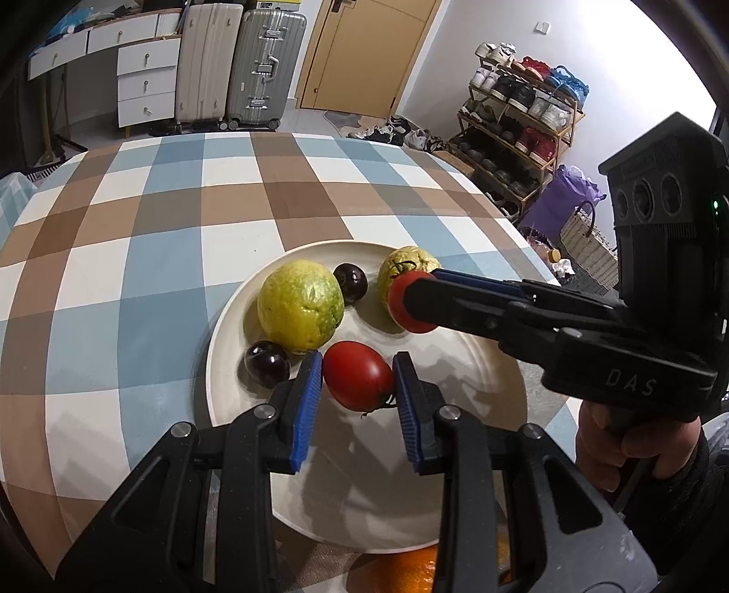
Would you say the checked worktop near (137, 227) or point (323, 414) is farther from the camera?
the checked worktop near (137, 227)

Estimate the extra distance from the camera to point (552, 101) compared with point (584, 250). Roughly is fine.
18 centimeters

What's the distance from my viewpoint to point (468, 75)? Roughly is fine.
172 centimeters

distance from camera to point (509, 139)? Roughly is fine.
140 centimeters

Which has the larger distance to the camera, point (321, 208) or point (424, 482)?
point (321, 208)

